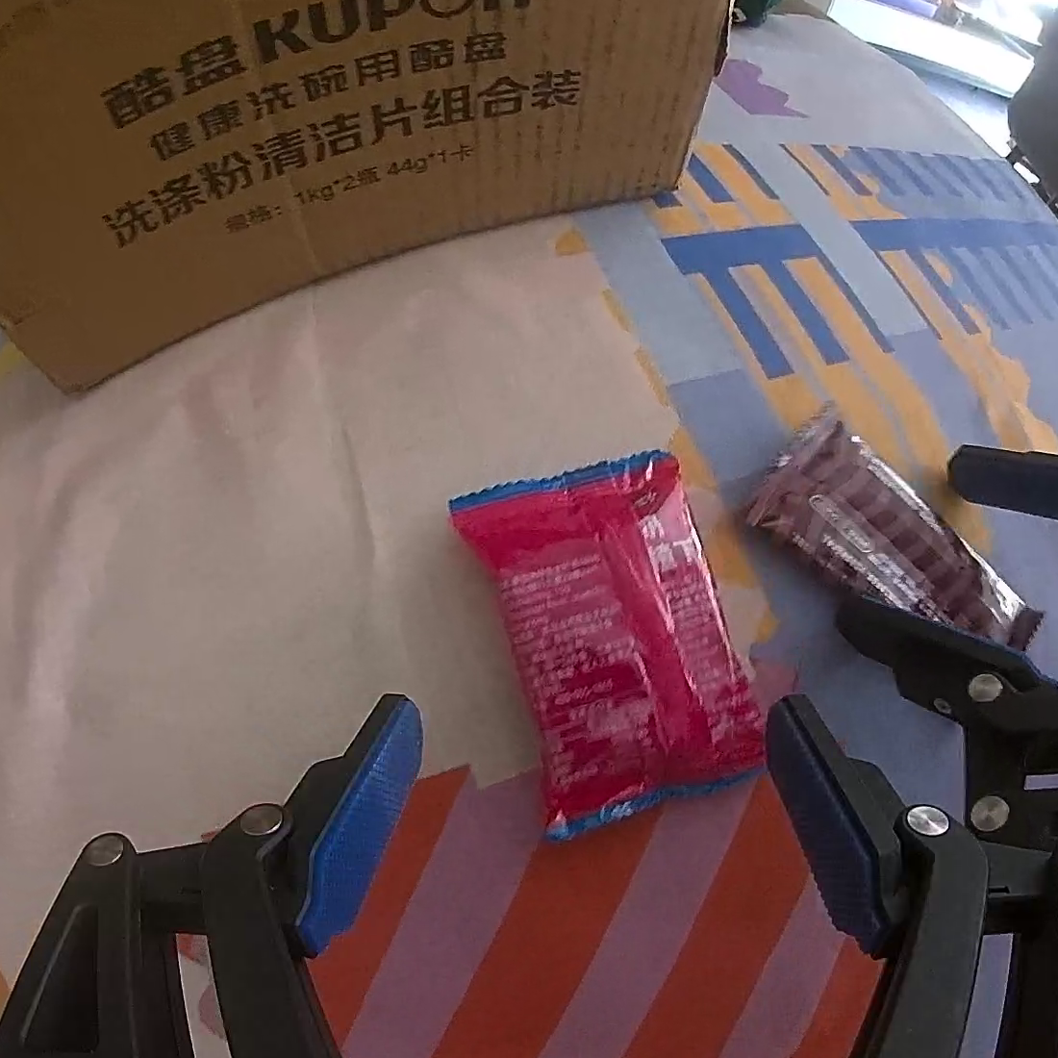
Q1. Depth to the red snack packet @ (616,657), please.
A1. The depth is 11.9 cm.

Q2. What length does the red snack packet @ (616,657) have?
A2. Around 7.8 cm long.

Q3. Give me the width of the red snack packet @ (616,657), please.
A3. I'd say 4.7 cm.

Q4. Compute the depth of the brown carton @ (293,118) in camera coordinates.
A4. Depth: 10.1 cm.

